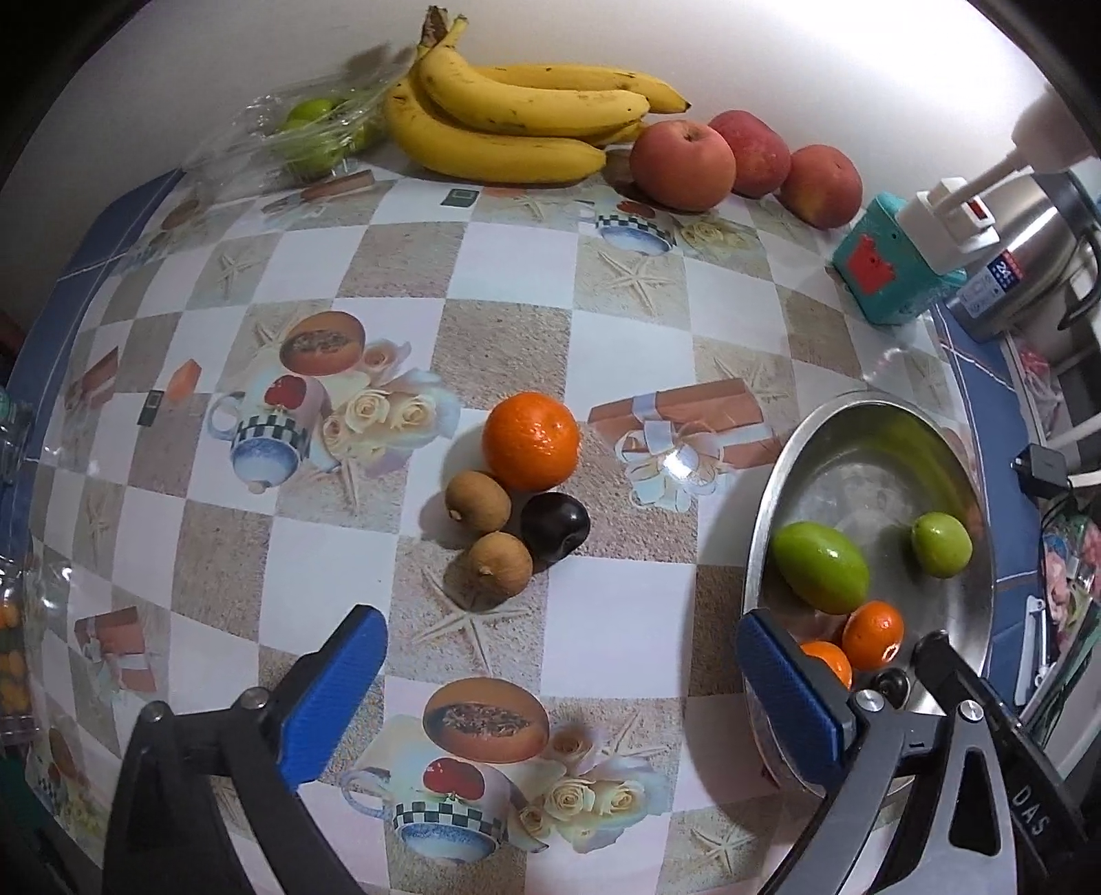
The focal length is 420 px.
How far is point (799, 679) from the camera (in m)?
0.074
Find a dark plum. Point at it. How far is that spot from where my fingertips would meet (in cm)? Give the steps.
Where the fingertips would meet: at (556, 594), depth ~ 13.1 cm
Dark plum: at (554, 525), depth ~ 16.2 cm
Forward = object depth - fingertip depth = 16.2 - 13.1 = 3.1 cm
Right of the fingertips ~ -0.1 cm
Down from the fingertips ~ -1.9 cm
Distance = sqrt(forward**2 + right**2 + down**2) = sqrt(3.1**2 + (-0.1)**2 + (-1.9)**2) = 3.6 cm
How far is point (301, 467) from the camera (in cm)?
17.6
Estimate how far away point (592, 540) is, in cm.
18.3
